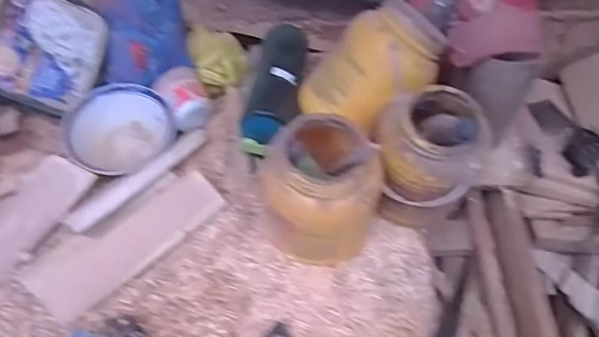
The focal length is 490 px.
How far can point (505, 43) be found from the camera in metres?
0.699

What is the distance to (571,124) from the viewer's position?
108.1cm

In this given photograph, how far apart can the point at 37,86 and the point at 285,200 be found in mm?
458

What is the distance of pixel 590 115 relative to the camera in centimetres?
107.7

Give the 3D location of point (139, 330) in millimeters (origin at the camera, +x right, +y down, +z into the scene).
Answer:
(-221, 225, 676)

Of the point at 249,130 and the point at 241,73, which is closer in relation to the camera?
the point at 249,130

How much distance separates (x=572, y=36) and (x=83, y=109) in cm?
107.2

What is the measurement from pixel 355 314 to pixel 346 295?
30mm

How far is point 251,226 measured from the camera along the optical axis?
29.88 inches

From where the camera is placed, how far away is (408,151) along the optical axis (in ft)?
2.144

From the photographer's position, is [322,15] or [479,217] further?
[322,15]

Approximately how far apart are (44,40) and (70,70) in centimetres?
5.9

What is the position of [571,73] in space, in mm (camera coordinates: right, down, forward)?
(627, -218, 1127)

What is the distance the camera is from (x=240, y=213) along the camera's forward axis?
0.776 metres

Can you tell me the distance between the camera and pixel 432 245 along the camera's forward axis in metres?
1.135

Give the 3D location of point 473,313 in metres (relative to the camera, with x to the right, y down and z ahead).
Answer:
(0.399, 0.332, 1.121)

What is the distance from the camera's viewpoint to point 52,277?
0.742 m

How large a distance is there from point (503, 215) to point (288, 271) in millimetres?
392

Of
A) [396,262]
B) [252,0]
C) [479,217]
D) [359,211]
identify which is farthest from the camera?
[252,0]

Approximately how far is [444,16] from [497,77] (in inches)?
6.12

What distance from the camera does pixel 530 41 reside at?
0.695 meters

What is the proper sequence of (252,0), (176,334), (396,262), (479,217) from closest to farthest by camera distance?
(176,334), (396,262), (479,217), (252,0)

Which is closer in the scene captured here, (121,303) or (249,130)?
(121,303)
